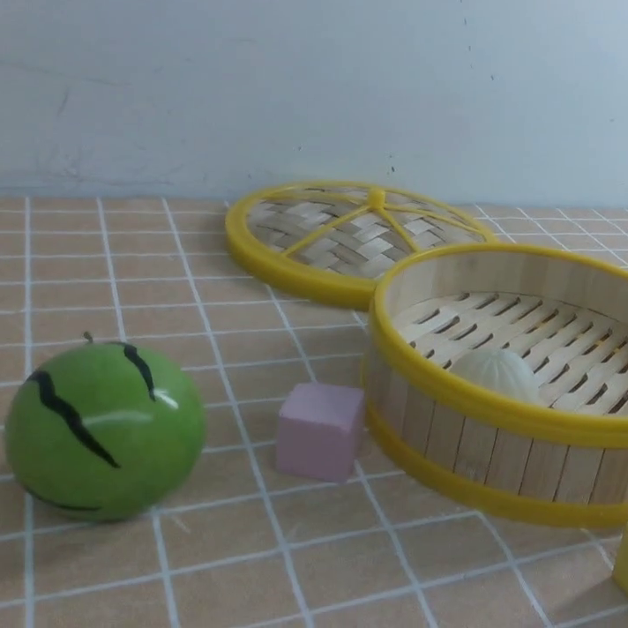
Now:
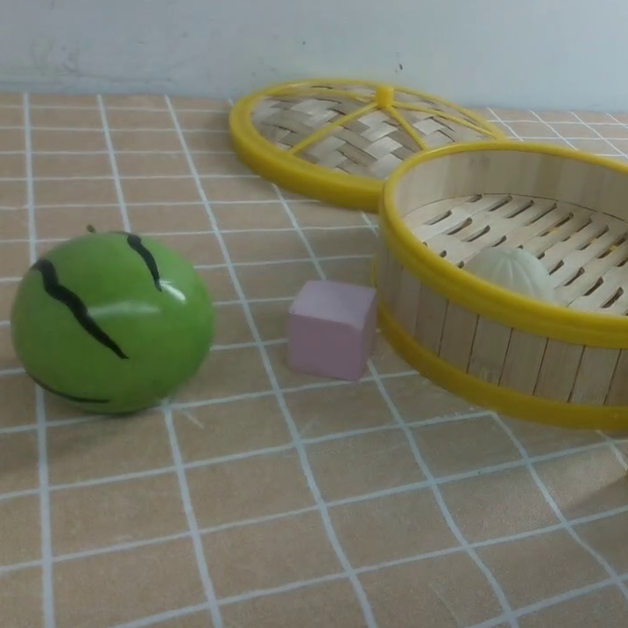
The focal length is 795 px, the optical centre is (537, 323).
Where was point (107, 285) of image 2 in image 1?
[102, 395]
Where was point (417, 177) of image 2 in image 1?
[407, 279]
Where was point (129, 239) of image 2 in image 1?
[125, 350]
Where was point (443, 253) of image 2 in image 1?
[430, 353]
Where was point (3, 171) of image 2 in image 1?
[3, 275]
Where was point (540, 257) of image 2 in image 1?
[525, 355]
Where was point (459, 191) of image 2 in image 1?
[448, 290]
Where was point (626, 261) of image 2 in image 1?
[611, 356]
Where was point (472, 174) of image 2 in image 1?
[460, 274]
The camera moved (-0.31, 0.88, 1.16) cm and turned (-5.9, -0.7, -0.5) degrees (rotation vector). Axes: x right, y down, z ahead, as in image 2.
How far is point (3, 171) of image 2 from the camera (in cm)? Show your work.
Match in image 1: (3, 275)
Lens distortion: small
With the camera's turn undone = (3, 275) rotated by (5.9, 0.7, 0.5) degrees = (12, 188)
Disparity in y = 188 - 171 = 17 px
Pixels from centre = 188 - 323 = -135 px
Depth = (focal length * move down - pixels from centre * move ahead) / disparity = (795 * 0.88 - (-135) * 1.16) / 17 = (699.6 - (-156.6)) / 17 = 856.2 / 17 = 50.4 cm
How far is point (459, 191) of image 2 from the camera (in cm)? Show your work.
Match in image 1: (448, 290)
Lens distortion: small
With the camera's turn undone = (448, 290) rotated by (5.9, 0.7, 0.5) degrees = (458, 207)
Disparity in y = 207 - 191 = 16 px
Pixels from centre = 207 - 323 = -116 px
Depth = (focal length * move down - pixels from centre * move ahead) / disparity = (795 * 0.88 - (-116) * 1.16) / 16 = (699.6 - (-134.56)) / 16 = 834.16 / 16 = 52.1 cm
